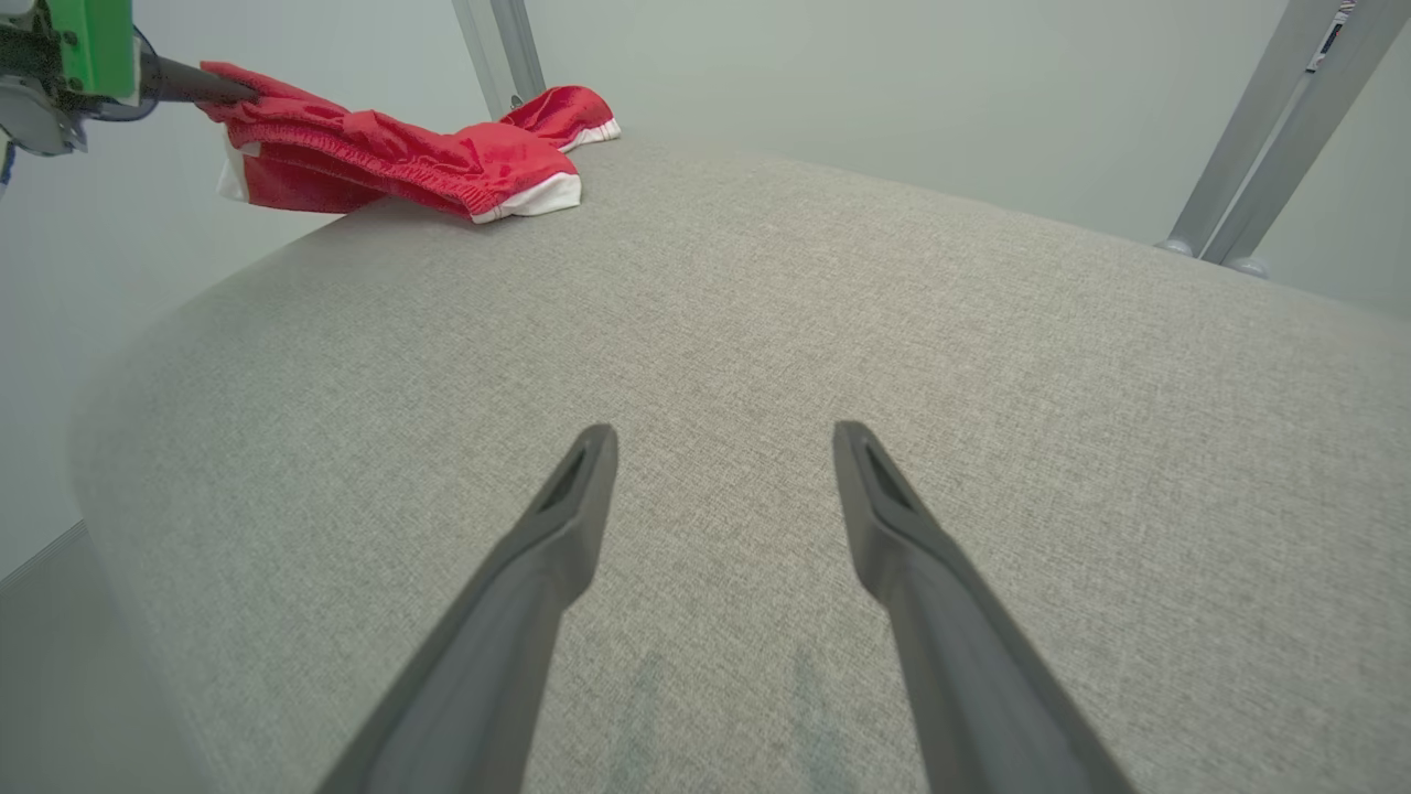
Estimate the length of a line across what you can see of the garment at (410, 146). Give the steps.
True span ≈ 22.8 cm
Edge pixels: (226, 134), (568, 158)
Apparent span = √((568 - 226)² + (158 - 134)²) = 343 px
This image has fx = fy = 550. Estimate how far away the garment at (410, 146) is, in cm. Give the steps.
Distance = focal length × true span / apparent span = 550 × 22.8 / 343 = 36.6 cm
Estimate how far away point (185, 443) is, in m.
0.280
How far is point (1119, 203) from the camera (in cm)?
54.8
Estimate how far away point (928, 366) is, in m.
0.243
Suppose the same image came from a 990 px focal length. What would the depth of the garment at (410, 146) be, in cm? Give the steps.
Distance = focal length × true span / apparent span = 990 × 22.8 / 343 = 65.8 cm
